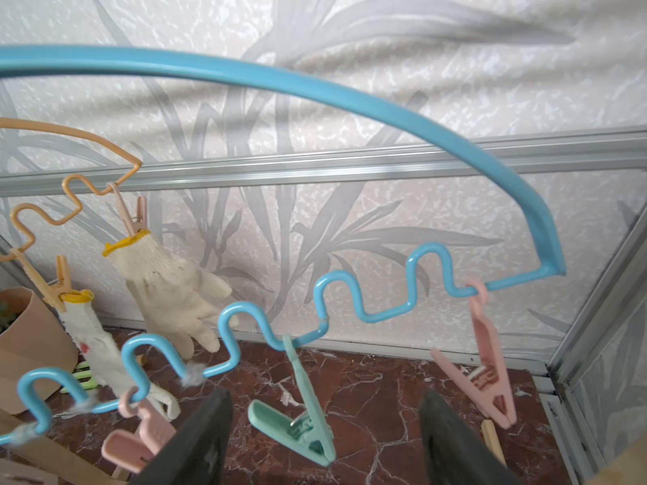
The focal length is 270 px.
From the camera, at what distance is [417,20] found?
27.6 cm

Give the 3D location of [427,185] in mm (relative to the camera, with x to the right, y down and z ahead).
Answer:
(142, -73, 377)

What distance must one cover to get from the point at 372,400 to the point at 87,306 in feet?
1.473

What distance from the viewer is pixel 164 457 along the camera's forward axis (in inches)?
2.48

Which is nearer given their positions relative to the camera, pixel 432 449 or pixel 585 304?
pixel 432 449

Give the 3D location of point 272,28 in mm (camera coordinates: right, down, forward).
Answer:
(-57, -222, 304)

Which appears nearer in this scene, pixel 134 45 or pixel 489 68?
pixel 489 68

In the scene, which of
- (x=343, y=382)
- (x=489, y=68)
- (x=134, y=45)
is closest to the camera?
(x=489, y=68)

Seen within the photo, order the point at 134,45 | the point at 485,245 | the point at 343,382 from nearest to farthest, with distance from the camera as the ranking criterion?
the point at 134,45, the point at 485,245, the point at 343,382

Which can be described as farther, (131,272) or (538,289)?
(538,289)

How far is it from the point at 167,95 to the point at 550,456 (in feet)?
2.390

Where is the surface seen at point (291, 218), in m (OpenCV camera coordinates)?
(-0.053, -0.037, 0.454)

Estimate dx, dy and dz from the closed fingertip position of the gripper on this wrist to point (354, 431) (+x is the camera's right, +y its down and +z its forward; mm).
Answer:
(53, 249, 367)

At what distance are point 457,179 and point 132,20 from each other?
0.442 meters

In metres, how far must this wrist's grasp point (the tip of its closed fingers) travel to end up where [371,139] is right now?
0.320

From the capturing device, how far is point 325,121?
35.3 cm

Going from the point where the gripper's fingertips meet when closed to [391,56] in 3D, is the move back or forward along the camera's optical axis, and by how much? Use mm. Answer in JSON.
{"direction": "forward", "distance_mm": 204}

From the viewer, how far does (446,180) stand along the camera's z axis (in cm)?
36.8

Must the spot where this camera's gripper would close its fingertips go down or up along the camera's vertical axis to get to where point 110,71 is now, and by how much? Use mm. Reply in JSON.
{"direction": "up", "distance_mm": 100}

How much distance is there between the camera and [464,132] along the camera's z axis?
0.329m

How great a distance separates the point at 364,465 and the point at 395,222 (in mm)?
358

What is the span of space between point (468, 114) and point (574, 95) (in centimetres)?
9.9

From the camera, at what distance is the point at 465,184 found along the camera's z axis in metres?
0.366

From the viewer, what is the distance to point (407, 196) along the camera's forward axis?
392mm

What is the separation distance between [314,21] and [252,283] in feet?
1.411

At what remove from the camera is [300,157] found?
360mm

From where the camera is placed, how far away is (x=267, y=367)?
0.570 metres
